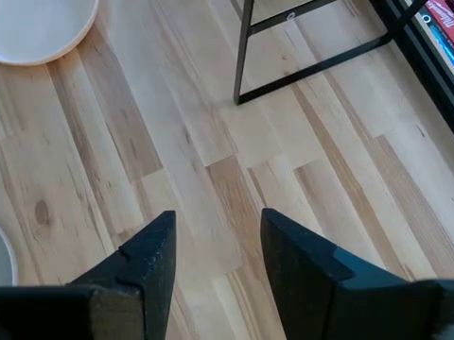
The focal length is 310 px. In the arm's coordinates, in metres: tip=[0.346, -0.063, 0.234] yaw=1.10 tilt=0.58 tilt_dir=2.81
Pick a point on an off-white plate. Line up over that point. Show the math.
Off-white plate: pixel (22, 32)
Going straight down, the gripper lands at: (221, 232)
Error right in the image ≈ -0.256 m
Error up in the image ≈ 0.259 m
Image right, in the arm's axes = (cos(yaw), sin(yaw)) = (cos(1.10), sin(1.10)) = (0.454, 0.891)
Image up, in the arm's axes = (-sin(yaw), cos(yaw)) = (-0.891, 0.454)
Move = error right * image right + error up * image up = -0.256 * (0.454, 0.891) + 0.259 * (-0.891, 0.454) = (-0.347, -0.111) m
Goal = tip + move = (0.346, -0.063) + (-0.347, -0.111) = (-0.001, -0.174) m
Length of the move = sqrt((-0.347)^2 + (-0.111)^2) = 0.364 m
Lined up before moving (within 0.02 m)? 0.364 >= 0.02, so no
